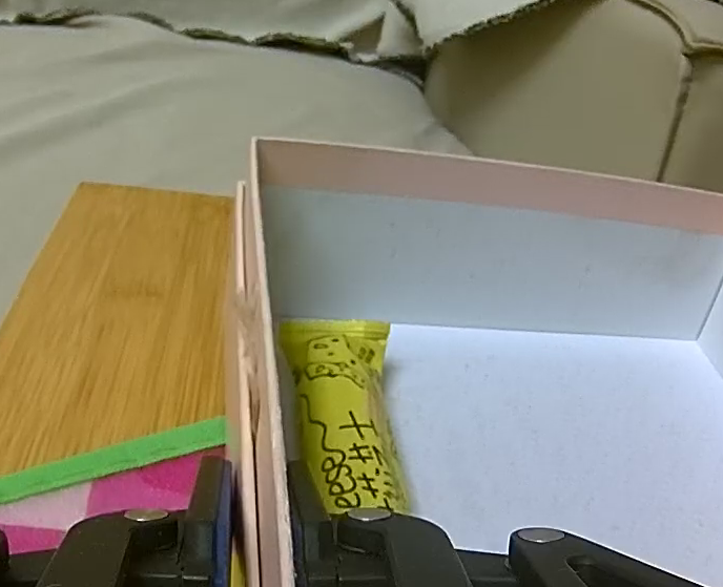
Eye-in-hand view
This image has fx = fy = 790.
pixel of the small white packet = not in the image
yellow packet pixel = (348,427)
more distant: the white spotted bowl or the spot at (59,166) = not in this picture
